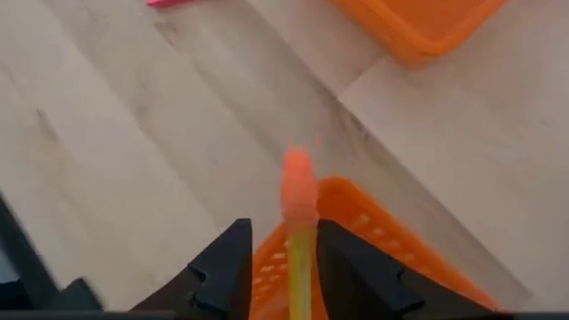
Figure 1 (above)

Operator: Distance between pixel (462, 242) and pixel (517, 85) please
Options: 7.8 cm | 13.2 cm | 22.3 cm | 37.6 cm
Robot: 7.8 cm
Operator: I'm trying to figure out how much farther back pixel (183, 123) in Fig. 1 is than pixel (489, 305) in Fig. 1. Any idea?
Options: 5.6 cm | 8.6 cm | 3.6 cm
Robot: 8.6 cm
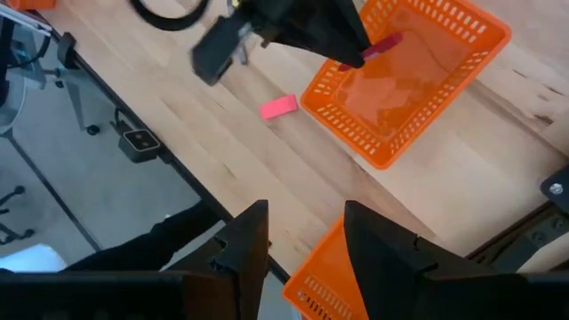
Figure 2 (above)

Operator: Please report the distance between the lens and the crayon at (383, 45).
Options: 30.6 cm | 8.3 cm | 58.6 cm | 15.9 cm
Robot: 30.6 cm
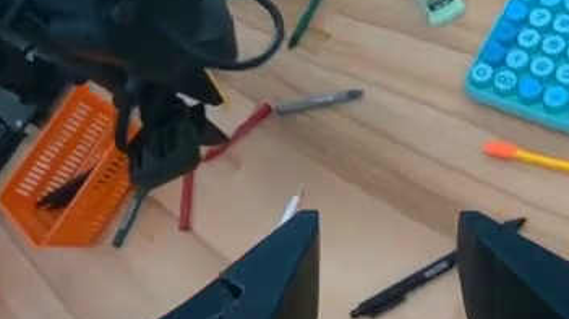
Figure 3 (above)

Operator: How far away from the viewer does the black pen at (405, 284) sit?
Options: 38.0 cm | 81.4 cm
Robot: 38.0 cm
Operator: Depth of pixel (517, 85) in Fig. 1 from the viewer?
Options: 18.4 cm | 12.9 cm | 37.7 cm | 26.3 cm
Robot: 18.4 cm
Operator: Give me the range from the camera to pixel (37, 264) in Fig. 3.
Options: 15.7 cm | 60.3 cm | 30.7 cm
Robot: 60.3 cm
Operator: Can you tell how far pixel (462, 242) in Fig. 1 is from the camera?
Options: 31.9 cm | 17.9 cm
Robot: 17.9 cm
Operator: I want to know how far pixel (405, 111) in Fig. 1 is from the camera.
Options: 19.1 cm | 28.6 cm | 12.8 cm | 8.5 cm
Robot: 19.1 cm
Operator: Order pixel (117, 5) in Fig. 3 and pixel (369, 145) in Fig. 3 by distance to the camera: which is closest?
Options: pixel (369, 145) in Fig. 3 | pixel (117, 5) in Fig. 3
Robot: pixel (117, 5) in Fig. 3
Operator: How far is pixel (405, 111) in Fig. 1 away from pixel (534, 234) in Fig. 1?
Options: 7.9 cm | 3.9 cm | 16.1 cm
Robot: 7.9 cm
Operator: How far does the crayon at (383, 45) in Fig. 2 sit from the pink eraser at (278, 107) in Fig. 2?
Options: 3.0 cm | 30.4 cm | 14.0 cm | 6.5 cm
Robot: 14.0 cm
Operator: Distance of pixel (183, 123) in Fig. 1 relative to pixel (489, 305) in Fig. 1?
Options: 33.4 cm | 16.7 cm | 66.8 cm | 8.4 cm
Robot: 16.7 cm
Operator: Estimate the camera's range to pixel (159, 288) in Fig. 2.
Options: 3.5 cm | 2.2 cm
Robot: 3.5 cm
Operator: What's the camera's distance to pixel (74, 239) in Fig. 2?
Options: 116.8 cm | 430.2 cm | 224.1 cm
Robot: 224.1 cm
